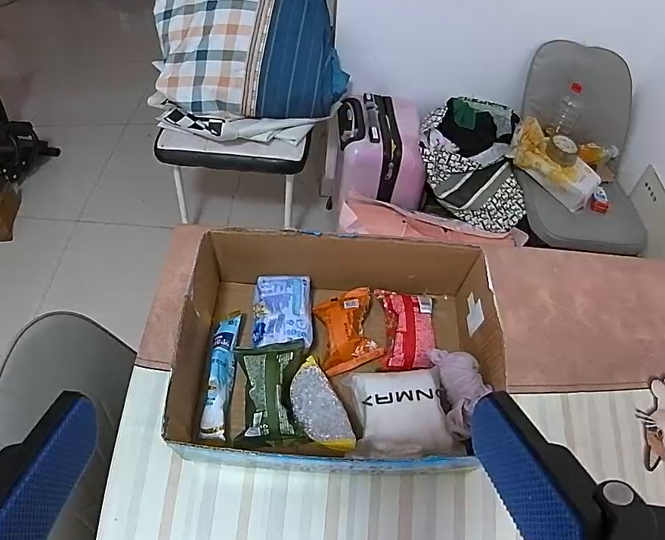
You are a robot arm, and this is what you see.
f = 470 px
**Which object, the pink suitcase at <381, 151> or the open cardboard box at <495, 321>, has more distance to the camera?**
pink suitcase

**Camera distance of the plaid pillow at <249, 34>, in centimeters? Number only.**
102.9

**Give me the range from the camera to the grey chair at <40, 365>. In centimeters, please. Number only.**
40.4

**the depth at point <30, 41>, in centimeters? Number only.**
222.9

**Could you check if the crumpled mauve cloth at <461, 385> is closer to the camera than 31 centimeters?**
No

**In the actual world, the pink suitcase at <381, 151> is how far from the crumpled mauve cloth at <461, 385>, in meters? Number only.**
0.762

